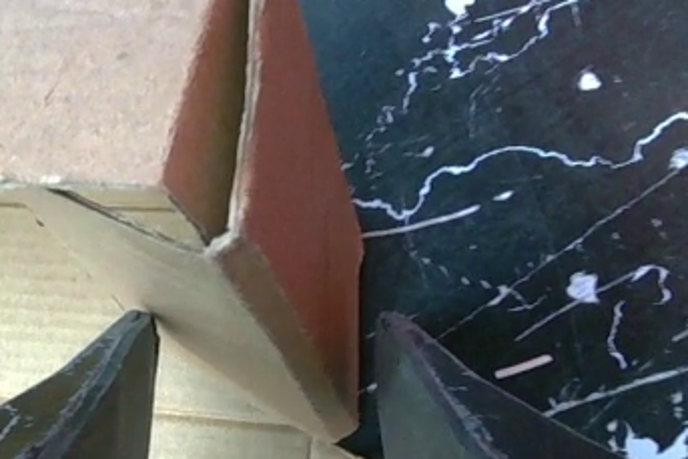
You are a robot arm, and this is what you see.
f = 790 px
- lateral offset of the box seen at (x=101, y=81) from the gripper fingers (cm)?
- left 1.9 cm
